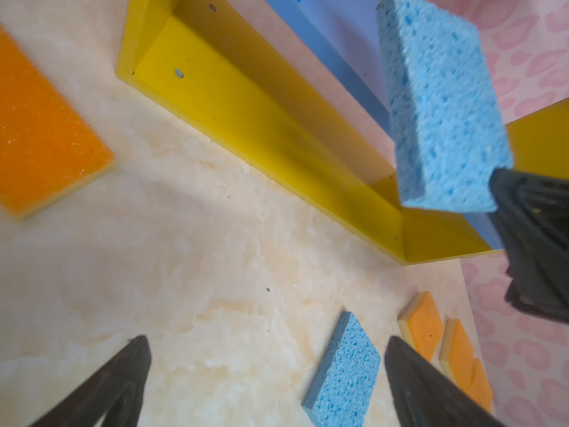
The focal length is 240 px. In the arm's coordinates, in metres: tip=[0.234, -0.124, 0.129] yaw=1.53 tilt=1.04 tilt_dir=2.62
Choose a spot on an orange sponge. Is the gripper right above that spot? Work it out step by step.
Orange sponge: pixel (9, 129)
Spot straight below the gripper: (164, 338)
Offset right in the image ~ -0.116 m
Offset up in the image ~ 0.113 m
Image right, in the arm's axes = (cos(yaw), sin(yaw)) = (cos(1.53), sin(1.53)) = (0.041, 0.999)
Image up, in the arm's axes = (-sin(yaw), cos(yaw)) = (-0.999, 0.041)
Move = offset right * image right + offset up * image up = -0.116 * (0.041, 0.999) + 0.113 * (-0.999, 0.041) = (-0.118, -0.111) m
New position = tip + move = (0.234, -0.124) + (-0.118, -0.111) = (0.116, -0.235) m
Length of the move = sqrt((-0.118)**2 + (-0.111)**2) = 0.162 m
Lined up (within 0.02 m)? 0.162 >= 0.02, so no
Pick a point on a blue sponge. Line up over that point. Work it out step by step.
Blue sponge: pixel (448, 135)
Spot straight below the gripper: (164, 338)
Offset right in the image ~ 0.069 m
Offset up in the image ~ 0.091 m
Image right, in the arm's axes = (cos(yaw), sin(yaw)) = (cos(1.53), sin(1.53)) = (0.041, 0.999)
Image up, in the arm's axes = (-sin(yaw), cos(yaw)) = (-0.999, 0.041)
Move = offset right * image right + offset up * image up = 0.069 * (0.041, 0.999) + 0.091 * (-0.999, 0.041) = (-0.088, 0.073) m
New position = tip + move = (0.234, -0.124) + (-0.088, 0.073) = (0.146, -0.051) m
Length of the move = sqrt((-0.088)**2 + 0.073**2) = 0.114 m
Lined up to begin with (within 0.02 m)? 0.114 >= 0.02, so no
